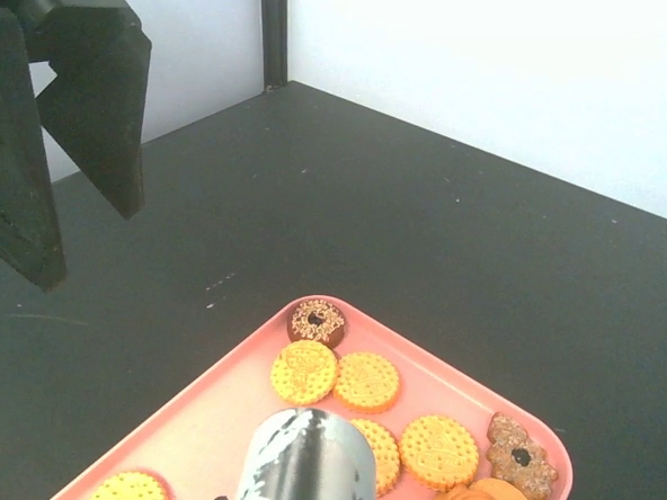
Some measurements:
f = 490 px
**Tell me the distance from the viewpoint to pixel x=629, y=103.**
525 millimeters

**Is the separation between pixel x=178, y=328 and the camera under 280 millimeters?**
no

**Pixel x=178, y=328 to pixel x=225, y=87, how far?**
496 millimeters

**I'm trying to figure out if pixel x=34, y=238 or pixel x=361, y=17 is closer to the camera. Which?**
pixel x=34, y=238

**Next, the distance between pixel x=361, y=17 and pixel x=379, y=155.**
211 millimeters

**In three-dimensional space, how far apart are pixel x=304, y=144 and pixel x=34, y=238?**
495 millimeters

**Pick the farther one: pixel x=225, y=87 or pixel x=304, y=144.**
pixel x=225, y=87

